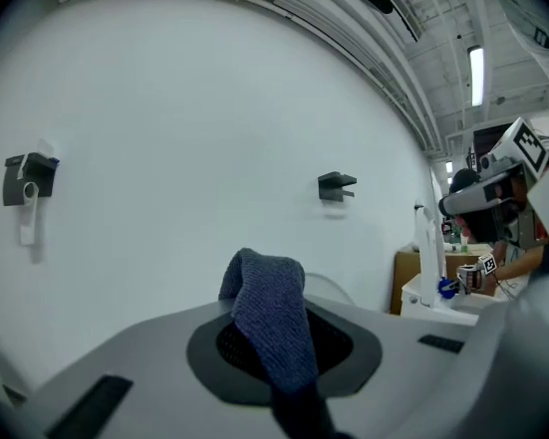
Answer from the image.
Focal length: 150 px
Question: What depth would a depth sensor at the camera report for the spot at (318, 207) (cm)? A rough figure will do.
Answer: 62 cm

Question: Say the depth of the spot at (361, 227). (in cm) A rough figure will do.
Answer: 78 cm

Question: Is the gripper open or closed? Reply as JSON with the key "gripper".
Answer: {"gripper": "closed"}

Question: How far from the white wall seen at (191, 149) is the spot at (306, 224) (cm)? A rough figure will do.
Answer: 48 cm

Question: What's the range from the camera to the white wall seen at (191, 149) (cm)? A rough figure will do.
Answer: 40 cm

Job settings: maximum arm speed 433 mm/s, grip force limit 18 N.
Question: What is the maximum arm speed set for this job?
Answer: 433 mm/s

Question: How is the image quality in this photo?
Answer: Slightly soft, with wide-angle distortion

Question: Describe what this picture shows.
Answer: A dark blue-grey cloth is held in front of a white wall with two dark brackets on it, and robotic equipment and part of a person are visible on the right.

